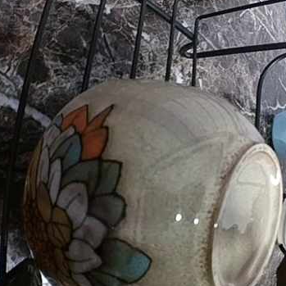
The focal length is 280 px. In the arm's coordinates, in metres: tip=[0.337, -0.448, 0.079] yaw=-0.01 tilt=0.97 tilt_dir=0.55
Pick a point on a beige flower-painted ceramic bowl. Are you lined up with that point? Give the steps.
Beige flower-painted ceramic bowl: at (144, 199)
Spot straight below the gripper: (160, 275)
Error right in the picture ≈ -0.021 m
Error up in the picture ≈ 0.034 m
Picture right, in the arm's axes = (cos(yaw), sin(yaw)) = (cos(-0.01), sin(-0.01)) = (1.000, -0.010)
Picture up, in the arm's axes = (-sin(yaw), cos(yaw)) = (0.010, 1.000)
Move = error right · picture right + error up · picture up = -0.021 · (1.000, -0.010) + 0.034 · (0.010, 1.000) = (-0.021, 0.034) m
Goal = tip + move = (0.337, -0.448) + (-0.021, 0.034) = (0.316, -0.414) m
Length of the move = √((-0.021)² + 0.034²) = 0.040 m
Lined up (within 0.02 m)? 0.040 ≥ 0.02, so no
